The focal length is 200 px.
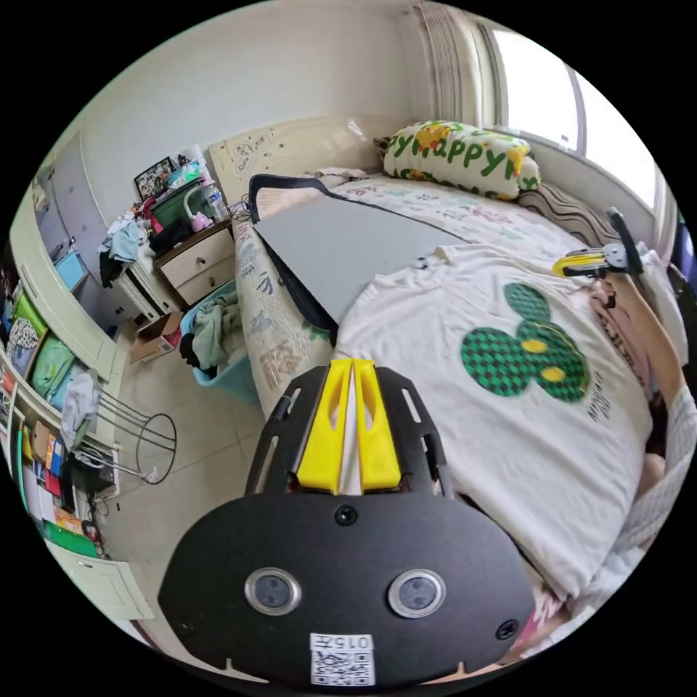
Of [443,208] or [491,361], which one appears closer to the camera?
[491,361]

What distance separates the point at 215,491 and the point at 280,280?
0.853 m

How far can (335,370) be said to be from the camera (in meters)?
0.113

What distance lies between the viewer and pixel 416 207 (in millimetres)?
726

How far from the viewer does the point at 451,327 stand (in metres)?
0.303

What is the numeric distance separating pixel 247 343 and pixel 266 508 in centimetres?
43.9

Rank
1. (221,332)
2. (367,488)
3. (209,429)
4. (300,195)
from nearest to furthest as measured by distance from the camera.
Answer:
(367,488) < (221,332) < (209,429) < (300,195)

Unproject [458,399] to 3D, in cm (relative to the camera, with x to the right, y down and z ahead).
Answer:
(13.8, 5.7, 23.6)

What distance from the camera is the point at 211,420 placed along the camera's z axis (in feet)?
2.638

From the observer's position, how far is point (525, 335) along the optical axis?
275 millimetres

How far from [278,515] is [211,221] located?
163.9 cm

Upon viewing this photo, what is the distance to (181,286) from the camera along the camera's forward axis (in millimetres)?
1049

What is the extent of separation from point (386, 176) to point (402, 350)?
170.9cm

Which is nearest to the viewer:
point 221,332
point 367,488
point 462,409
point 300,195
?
point 367,488

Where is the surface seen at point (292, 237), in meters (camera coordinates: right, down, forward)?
(-0.203, -0.413, 0.630)

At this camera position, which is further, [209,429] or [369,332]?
[209,429]

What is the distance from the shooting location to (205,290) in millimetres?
1180

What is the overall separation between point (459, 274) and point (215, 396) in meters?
1.101

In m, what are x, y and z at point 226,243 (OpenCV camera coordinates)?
(-0.797, -0.715, 1.052)

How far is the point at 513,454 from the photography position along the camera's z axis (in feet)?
0.599

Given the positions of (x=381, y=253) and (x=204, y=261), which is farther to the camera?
(x=204, y=261)

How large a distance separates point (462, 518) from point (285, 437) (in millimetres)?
67

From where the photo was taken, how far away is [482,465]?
0.605 ft
